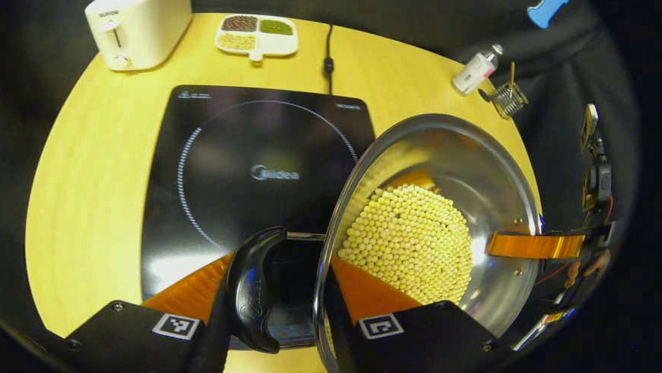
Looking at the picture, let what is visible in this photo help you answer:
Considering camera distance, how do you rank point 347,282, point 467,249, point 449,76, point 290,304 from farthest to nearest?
point 449,76 > point 467,249 > point 290,304 > point 347,282

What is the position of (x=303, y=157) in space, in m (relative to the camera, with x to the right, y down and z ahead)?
(-0.031, -0.037, 0.267)

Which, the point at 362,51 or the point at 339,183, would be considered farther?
the point at 362,51

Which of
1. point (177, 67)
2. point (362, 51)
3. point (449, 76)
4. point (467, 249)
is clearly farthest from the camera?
point (449, 76)

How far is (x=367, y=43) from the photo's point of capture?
46.2cm

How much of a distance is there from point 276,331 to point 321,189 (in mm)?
171

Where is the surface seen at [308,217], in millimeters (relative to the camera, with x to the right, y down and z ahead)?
(-22, 37, 247)

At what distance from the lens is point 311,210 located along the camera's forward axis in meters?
0.25

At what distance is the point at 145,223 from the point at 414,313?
240 millimetres

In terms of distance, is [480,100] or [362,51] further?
[480,100]

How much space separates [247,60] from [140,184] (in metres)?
0.29

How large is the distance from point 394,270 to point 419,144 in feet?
0.39

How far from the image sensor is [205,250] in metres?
0.20

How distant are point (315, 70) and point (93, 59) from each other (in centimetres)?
45.1

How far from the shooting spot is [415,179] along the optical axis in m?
0.23

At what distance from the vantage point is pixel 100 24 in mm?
134

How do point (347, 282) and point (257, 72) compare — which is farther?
point (257, 72)

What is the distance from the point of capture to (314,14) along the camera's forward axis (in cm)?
40.9

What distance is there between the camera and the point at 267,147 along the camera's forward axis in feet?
0.84

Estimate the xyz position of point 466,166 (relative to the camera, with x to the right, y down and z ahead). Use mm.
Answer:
(143, -18, 224)

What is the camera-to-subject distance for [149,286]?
16.8 cm

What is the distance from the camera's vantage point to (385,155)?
6.88 inches

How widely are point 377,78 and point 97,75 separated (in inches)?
21.05
